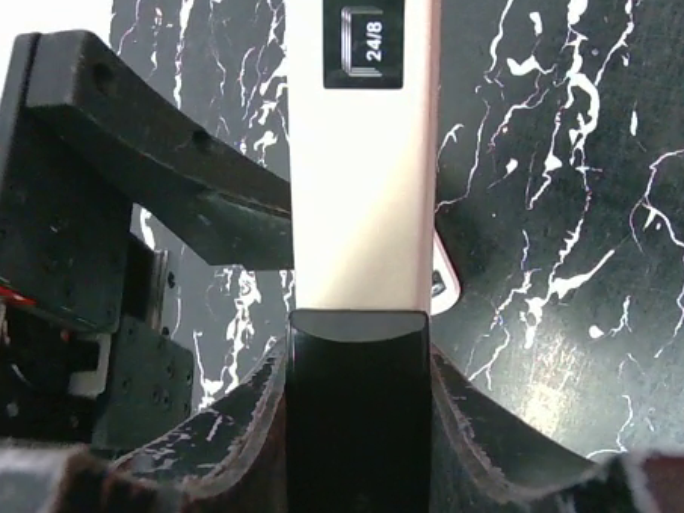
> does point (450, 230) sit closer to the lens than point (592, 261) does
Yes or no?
no
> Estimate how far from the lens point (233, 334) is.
447 millimetres
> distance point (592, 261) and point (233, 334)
272 millimetres
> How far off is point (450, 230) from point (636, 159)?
99 millimetres
